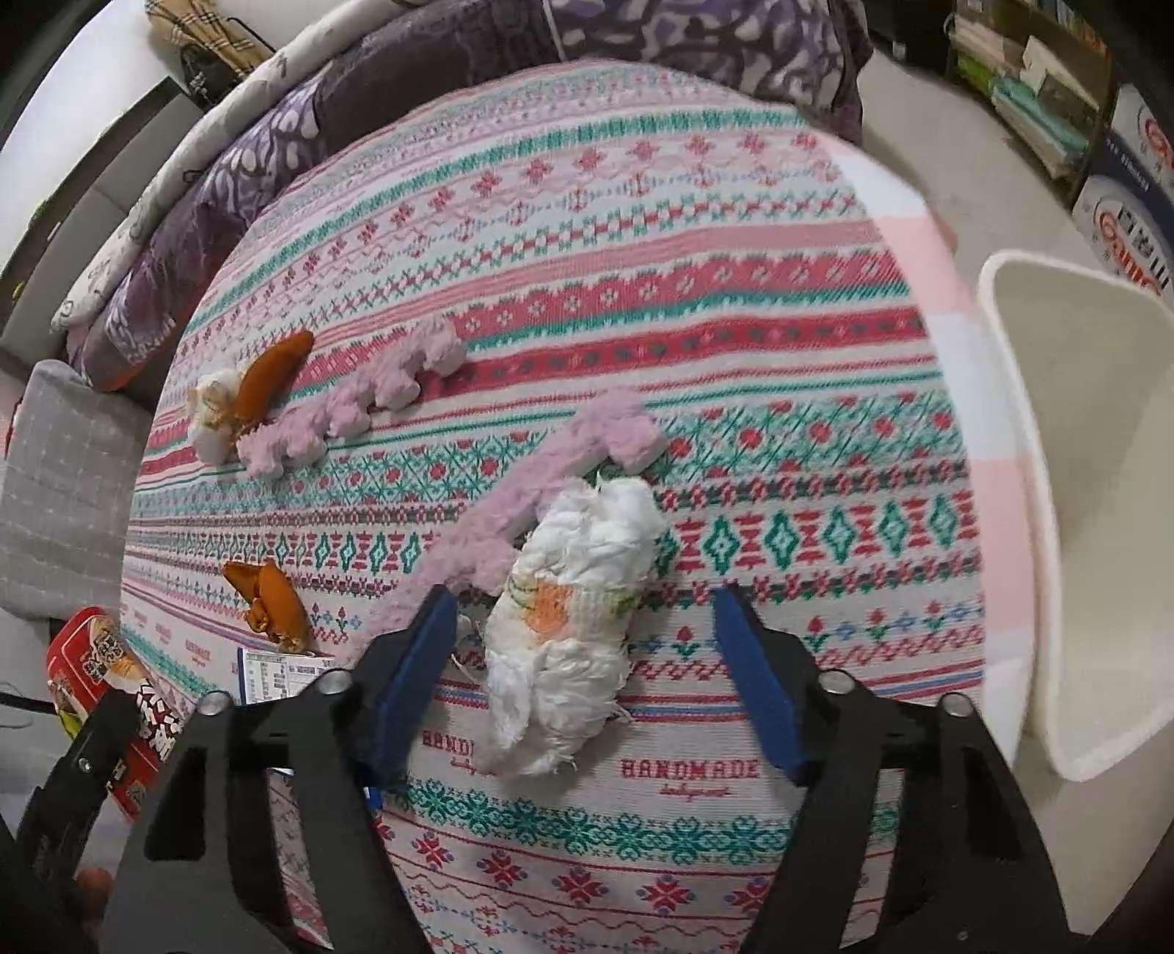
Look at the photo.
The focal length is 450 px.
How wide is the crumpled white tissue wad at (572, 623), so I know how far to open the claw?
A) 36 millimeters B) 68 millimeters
A
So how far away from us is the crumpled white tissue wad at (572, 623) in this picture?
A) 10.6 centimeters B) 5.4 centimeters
A
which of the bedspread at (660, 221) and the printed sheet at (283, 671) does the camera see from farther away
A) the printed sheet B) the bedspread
B
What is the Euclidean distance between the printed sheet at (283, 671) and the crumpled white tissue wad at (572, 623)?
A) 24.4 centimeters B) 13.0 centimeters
B
